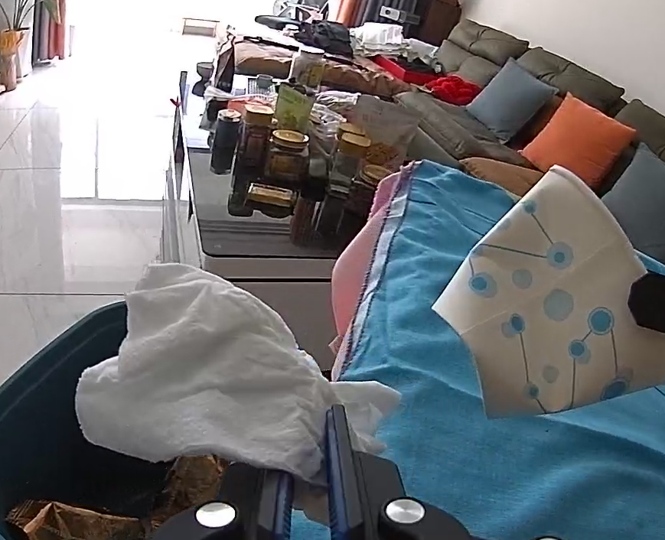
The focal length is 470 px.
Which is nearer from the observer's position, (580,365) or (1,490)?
(580,365)

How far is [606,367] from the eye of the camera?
0.541 feet

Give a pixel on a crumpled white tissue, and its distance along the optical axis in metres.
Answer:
(202, 374), 0.105 metres

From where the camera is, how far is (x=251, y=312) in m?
0.12

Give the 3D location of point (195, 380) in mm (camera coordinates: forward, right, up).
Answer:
(104, -32, -25)

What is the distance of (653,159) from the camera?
1517 mm

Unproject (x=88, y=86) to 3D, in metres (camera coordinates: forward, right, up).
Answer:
(2.574, -1.541, 1.212)

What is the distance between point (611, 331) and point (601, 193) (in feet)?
6.37

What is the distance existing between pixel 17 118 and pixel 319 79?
162.2 centimetres

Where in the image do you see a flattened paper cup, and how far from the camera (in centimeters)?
(554, 312), 17.6 centimeters

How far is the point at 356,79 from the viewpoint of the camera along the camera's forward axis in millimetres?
2328

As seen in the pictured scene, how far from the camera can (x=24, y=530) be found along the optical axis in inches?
8.13

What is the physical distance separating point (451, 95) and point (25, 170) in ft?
7.11

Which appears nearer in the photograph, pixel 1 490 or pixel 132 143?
pixel 1 490

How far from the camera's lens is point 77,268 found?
4.182 ft

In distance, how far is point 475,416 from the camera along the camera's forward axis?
0.23 m

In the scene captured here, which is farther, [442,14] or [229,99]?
[442,14]

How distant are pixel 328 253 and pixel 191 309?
0.86 meters

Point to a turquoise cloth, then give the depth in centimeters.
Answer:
[568,473], 20.9 centimeters

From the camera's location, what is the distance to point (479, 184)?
0.48m

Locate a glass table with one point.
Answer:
(225, 232)
